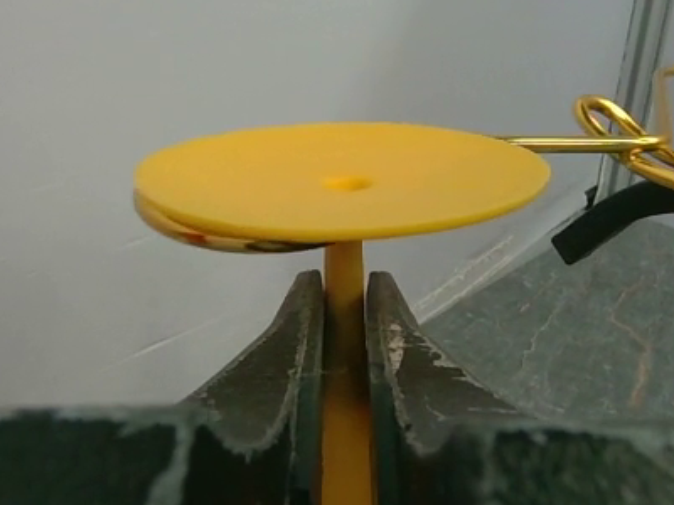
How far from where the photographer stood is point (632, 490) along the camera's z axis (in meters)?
0.032

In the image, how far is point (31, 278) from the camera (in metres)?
0.324

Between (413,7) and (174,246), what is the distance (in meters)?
0.220

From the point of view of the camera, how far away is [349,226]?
0.095 m

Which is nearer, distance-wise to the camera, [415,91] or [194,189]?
[194,189]

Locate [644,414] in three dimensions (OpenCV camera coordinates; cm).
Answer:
(21.7, 11.4, 46.4)

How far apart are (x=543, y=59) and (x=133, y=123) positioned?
0.387 meters

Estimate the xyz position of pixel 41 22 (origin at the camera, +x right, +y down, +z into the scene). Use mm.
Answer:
(-128, -99, 280)

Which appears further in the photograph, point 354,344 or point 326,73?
point 326,73

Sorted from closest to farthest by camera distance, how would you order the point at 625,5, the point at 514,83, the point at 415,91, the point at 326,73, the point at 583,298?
the point at 326,73 → the point at 415,91 → the point at 514,83 → the point at 583,298 → the point at 625,5

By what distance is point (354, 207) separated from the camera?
4.05 inches

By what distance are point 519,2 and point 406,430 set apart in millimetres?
511

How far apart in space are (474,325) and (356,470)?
459 mm

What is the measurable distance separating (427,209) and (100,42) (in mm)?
250

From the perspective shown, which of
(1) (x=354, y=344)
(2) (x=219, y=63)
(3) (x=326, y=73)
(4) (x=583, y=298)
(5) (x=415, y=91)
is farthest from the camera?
(4) (x=583, y=298)

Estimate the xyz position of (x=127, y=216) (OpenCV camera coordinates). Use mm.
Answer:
(-108, -19, 343)

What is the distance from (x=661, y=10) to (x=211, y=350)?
57.4cm

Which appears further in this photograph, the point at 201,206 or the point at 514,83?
the point at 514,83

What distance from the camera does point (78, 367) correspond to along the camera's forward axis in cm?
35.9

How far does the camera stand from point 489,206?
0.101 meters

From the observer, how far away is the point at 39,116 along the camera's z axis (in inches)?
11.63

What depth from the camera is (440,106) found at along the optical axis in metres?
0.485

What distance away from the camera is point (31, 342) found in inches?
13.28
